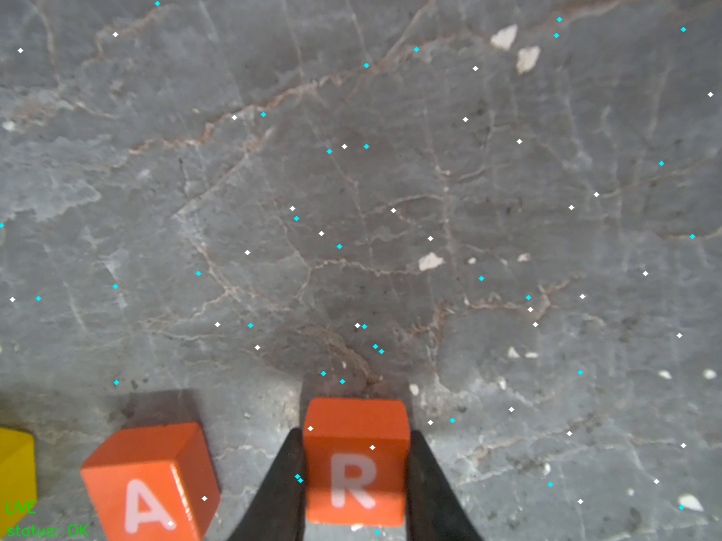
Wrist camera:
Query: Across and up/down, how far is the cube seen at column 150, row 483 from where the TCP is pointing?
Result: left: 0.061 m, then down: 0.002 m
